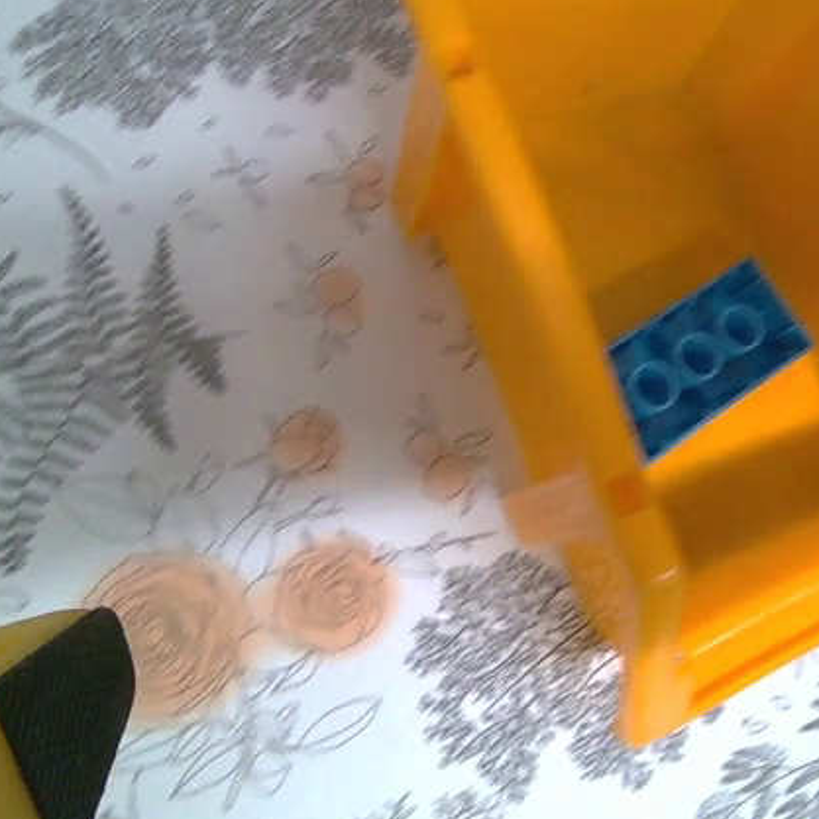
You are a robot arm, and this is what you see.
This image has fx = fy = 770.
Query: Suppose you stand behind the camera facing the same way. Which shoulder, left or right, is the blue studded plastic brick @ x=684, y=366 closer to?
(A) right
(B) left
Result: A
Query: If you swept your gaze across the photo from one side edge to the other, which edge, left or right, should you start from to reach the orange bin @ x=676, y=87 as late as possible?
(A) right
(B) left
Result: B
